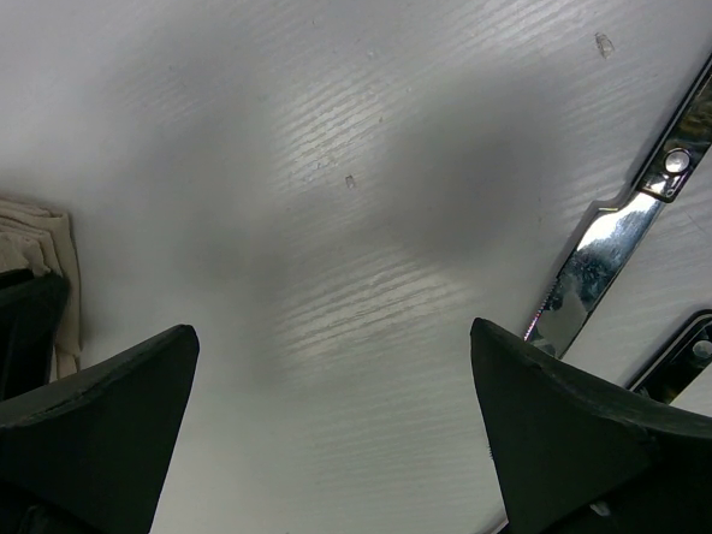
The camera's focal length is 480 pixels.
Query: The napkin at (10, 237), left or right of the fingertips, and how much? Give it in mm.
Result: 148 mm to the left
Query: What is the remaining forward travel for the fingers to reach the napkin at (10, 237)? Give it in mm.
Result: 68 mm
